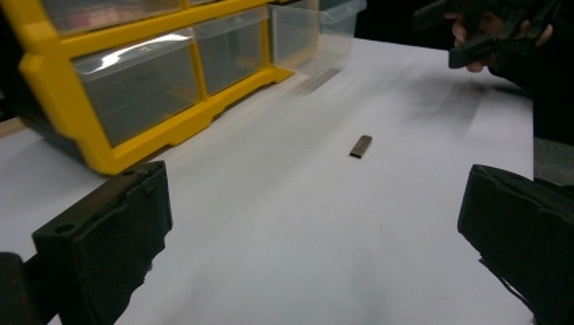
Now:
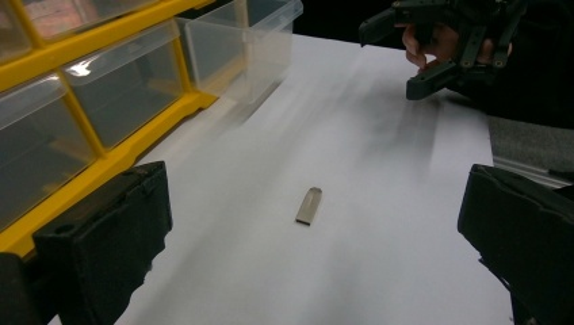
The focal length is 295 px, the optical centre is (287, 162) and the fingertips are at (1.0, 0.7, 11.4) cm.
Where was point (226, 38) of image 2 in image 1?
[304, 19]
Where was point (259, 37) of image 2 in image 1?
[329, 20]
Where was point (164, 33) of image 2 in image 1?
[258, 14]
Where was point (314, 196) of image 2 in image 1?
[366, 140]
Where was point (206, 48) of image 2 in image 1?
[287, 29]
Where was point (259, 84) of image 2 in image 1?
[324, 65]
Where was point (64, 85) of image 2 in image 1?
[193, 36]
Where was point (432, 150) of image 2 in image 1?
[472, 121]
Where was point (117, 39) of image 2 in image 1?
[229, 12]
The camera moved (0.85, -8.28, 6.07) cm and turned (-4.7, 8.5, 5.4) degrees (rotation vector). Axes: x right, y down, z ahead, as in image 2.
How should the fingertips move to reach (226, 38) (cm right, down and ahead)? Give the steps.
Match in image 1: (304, 19)
Lens distortion: small
With the camera's turn undone = (304, 19) rotated by (4.7, -8.5, -5.4) degrees = (245, -12)
Disparity in y = -12 - 38 = -50 px
Pixels from centre = -12 - 162 = -174 px
Depth = (focal length · move down - pixels from centre · move ahead) / disparity = (295 · (-8.28) - (-174) · 6.07) / (-50) = (-2442.6 - (-1056.18)) / (-50) = -1386.42 / (-50) = 27.7 cm
Right of the camera = (x - centre x) · depth / focal length = (226 - 287) · 27.7 / 295 = -5.7 cm
Down from the camera = (y - centre y) · depth / focal length = (38 - 162) · 27.7 / 295 = -11.6 cm
Offset = (right, down, depth) - fingertips = (-5.7, -11.6, 27.7) - (1.0, 0.7, 11.4) = (-6.7, -12.3, 16.3) cm
Between the fingers? no
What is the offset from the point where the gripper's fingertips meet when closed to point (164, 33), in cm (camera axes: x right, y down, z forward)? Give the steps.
Match in image 1: (258, 14)
Lens distortion: small
With the camera's turn undone = (258, 14) rotated by (4.7, -8.5, -5.4) degrees = (194, -17)
Disparity in y = -17 - 33 = -50 px
Pixels from centre = -17 - 162 = -179 px
Depth = (focal length · move down - pixels from centre · move ahead) / disparity = (295 · (-8.28) - (-179) · 6.07) / (-50) = (-2442.6 - (-1086.53)) / (-50) = -1356.07 / (-50) = 27.1 cm
Right of the camera ≈ -11.3 cm
Down from the camera ≈ -12.0 cm
Offset = (right, down, depth) - fingertips = (-11.3, -12.0, 27.1) - (1.0, 0.7, 11.4) = (-12.3, -12.7, 15.7) cm
Between the fingers? no
